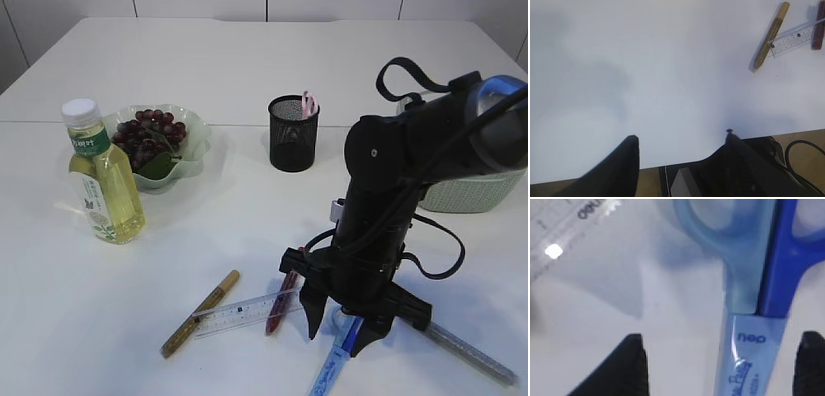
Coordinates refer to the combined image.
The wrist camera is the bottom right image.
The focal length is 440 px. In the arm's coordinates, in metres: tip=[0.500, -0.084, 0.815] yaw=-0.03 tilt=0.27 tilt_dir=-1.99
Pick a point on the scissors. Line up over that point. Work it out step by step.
Scissors: at (768, 271)
Going straight down, the gripper lands at: (722, 309)
Error right in the picture ≈ 0.013 m
Error up in the picture ≈ 0.015 m
Picture right, in the arm's axes = (cos(yaw), sin(yaw)) = (cos(-0.03), sin(-0.03)) = (1.000, -0.030)
Picture up, in the arm's axes = (-sin(yaw), cos(yaw)) = (0.030, 1.000)
Move = error right × picture right + error up × picture up = 0.013 × (1.000, -0.030) + 0.015 × (0.030, 1.000) = (0.013, 0.015) m
New position = tip + move = (0.500, -0.084) + (0.013, 0.015) = (0.513, -0.069) m
Distance to move = √(0.013² + 0.015²) = 0.01985 m
Lined up before the move (within 0.02 m)? 0.01985 < 0.02, so yes
